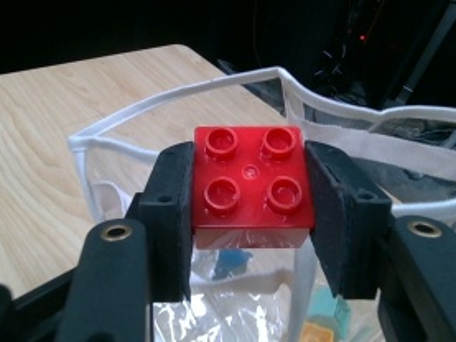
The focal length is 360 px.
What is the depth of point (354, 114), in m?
0.267
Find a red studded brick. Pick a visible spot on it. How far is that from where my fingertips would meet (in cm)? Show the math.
Where the fingertips would meet: pixel (248, 165), depth ≈ 11.2 cm
Red studded brick: pixel (249, 188), depth ≈ 9.7 cm
Forward = object depth - fingertip depth = 9.7 - 11.2 = -1.5 cm
Right of the fingertips ≈ -0.1 cm
Down from the fingertips ≈ 0.5 cm
Total distance = √(forward² + right² + down²) = √((-1.5)² + (-0.1)² + 0.5²) = 1.6 cm
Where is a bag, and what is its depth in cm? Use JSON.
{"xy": [300, 110], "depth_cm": 29.8}
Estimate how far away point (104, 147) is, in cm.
24.4
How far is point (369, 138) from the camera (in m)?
0.316
